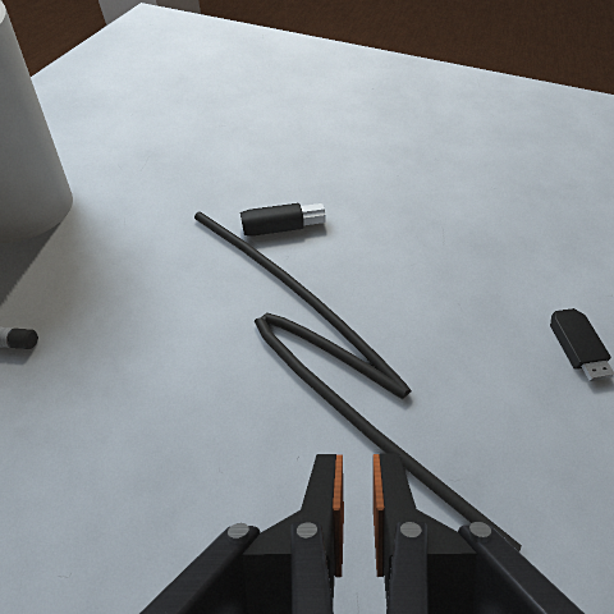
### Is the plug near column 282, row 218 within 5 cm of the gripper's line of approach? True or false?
false

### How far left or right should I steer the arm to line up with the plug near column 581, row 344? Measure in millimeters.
123 mm right.

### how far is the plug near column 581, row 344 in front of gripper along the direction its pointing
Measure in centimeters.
The plug near column 581, row 344 is 11.9 cm ahead.

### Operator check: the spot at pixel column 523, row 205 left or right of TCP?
Right.

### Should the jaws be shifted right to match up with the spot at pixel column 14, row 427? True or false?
false

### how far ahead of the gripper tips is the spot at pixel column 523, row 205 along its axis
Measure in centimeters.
22.0 cm from the fingertips.

